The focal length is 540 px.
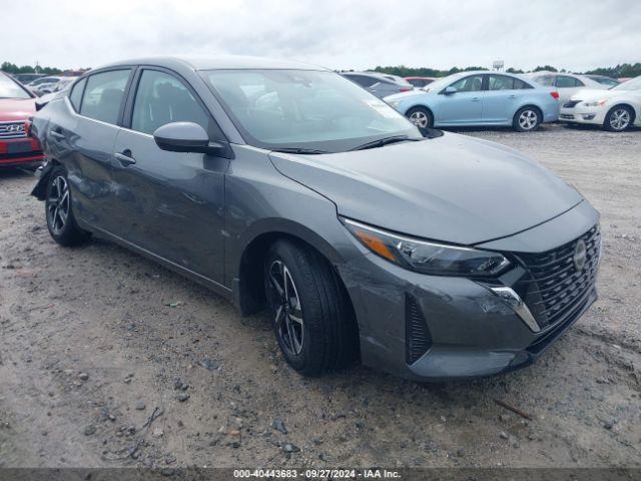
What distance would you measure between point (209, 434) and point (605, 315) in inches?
99.4

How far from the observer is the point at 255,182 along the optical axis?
284cm

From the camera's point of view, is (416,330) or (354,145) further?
(354,145)

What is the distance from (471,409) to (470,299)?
0.71m

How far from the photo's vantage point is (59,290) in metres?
3.98

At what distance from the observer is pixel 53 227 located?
192 inches

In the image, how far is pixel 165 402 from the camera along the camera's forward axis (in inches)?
106

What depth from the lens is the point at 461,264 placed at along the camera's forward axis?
7.44 ft

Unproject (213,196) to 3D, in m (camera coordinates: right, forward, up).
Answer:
(-0.60, 3.04, 0.24)

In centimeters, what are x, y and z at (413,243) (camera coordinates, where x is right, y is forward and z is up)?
(39, 230, -1)

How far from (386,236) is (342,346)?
631 millimetres

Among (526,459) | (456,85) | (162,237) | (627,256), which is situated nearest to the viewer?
(526,459)

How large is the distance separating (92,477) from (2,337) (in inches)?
59.7

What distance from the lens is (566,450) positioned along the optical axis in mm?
2342

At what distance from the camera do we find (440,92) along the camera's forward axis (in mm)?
12562

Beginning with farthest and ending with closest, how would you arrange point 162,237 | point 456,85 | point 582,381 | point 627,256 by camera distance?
point 456,85 → point 627,256 → point 162,237 → point 582,381

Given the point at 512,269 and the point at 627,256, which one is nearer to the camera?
the point at 512,269

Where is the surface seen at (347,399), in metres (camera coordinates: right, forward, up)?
(0.13, 2.72, -0.79)

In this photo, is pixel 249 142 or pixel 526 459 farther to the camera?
pixel 249 142

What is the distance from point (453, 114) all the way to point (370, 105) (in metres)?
9.35

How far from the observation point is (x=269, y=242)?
9.52 ft

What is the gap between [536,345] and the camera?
246cm

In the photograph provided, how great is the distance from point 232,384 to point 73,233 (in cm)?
261
